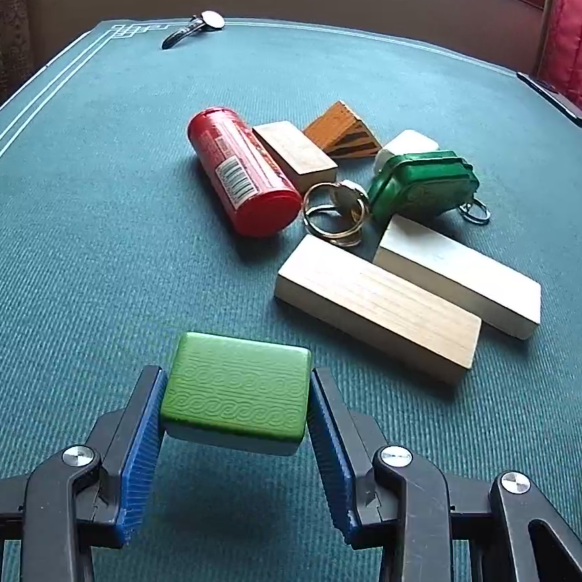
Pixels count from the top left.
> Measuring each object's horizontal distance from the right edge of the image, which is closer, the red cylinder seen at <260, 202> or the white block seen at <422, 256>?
The white block
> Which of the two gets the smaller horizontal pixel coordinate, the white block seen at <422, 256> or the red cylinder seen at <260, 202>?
The red cylinder
